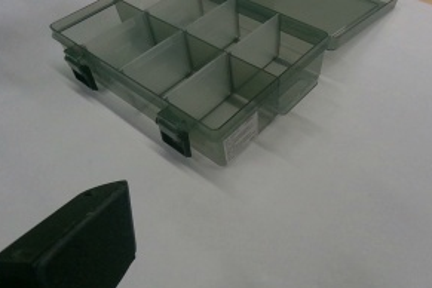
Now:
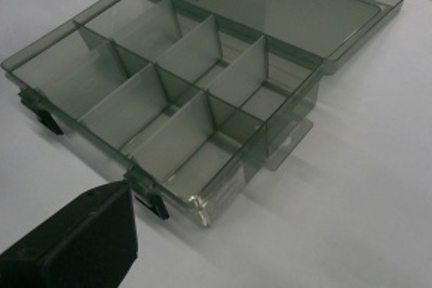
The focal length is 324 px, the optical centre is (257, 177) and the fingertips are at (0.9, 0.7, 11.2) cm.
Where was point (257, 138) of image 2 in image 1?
[271, 89]
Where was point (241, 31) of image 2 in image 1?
[257, 11]
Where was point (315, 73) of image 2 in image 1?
[319, 45]
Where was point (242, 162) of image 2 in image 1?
[258, 107]
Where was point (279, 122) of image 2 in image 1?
[290, 79]
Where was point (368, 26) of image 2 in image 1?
[366, 15]
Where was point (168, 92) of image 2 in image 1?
[192, 59]
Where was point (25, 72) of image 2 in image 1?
[72, 33]
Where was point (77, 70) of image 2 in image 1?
[117, 34]
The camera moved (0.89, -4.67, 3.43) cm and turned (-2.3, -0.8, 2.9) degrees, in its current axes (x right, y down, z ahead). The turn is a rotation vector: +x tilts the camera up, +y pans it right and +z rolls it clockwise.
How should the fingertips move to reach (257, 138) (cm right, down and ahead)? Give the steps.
Same point in image 1: (271, 89)
Lens distortion: small
Corrected for the turn = (271, 89) rotated by (2.3, 0.8, -2.9) degrees = (271, 74)
Shift in y = 74 - 138 = -64 px
Pixels from centre = 74 - 177 = -103 px
Depth = (focal length * move down - pixels from centre * move ahead) / shift = (324 * (-4.67) - (-103) * 3.43) / (-64) = (-1513.08 - (-353.29)) / (-64) = -1159.79 / (-64) = 18.1 cm
Right of the camera = (x - centre x) * depth / focal length = (257 - 257) * 18.1 / 324 = 0.0 cm
Down from the camera = (y - centre y) * depth / focal length = (138 - 177) * 18.1 / 324 = -2.2 cm
From the fingertips = (right, down, depth) - fingertips = (0.0, -2.2, 18.1) - (0.9, 0.7, 11.2) = (-0.9, -2.9, 6.9) cm
Would the fingertips close on that exact spot? no
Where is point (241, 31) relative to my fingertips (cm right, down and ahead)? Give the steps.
Same point in image 1: (257, 11)
Lens distortion: small
Corrected for the turn = (257, 11) rotated by (2.3, 0.8, -2.9) degrees = (253, -6)
Shift in y = -6 - 31 = -37 px
Pixels from centre = -6 - 177 = -183 px
Depth = (focal length * move down - pixels from centre * move ahead) / shift = (324 * (-4.67) - (-183) * 3.43) / (-37) = (-1513.08 - (-627.69)) / (-37) = -885.39 / (-37) = 23.9 cm
Right of the camera = (x - centre x) * depth / focal length = (241 - 257) * 23.9 / 324 = -1.2 cm
Down from the camera = (y - centre y) * depth / focal length = (31 - 177) * 23.9 / 324 = -10.8 cm
From the fingertips = (right, down, depth) - fingertips = (-1.2, -10.8, 23.9) - (0.9, 0.7, 11.2) = (-2.1, -11.5, 12.7) cm
Would the fingertips close on that exact spot? no
